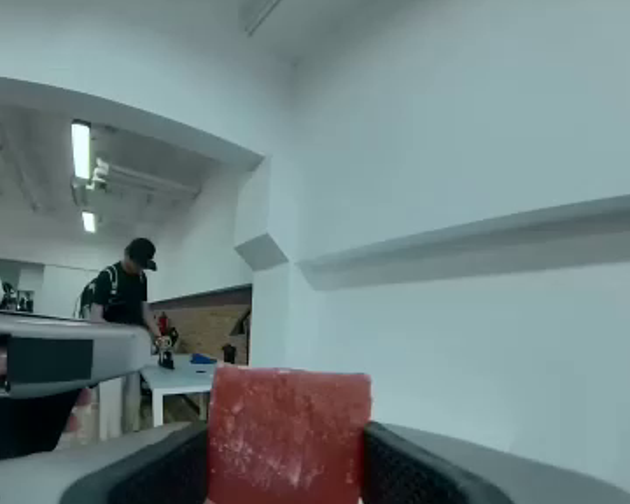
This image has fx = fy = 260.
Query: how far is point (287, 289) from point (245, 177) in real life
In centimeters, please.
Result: That's roughly 85.5 cm.
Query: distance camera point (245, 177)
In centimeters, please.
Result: 176.3 cm.
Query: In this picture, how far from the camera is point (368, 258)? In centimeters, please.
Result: Looks like 130.6 cm.
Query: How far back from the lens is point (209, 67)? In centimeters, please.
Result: It's 148.3 cm away.
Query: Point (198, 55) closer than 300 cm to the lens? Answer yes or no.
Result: Yes
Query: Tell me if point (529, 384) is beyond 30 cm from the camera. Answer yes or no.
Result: Yes
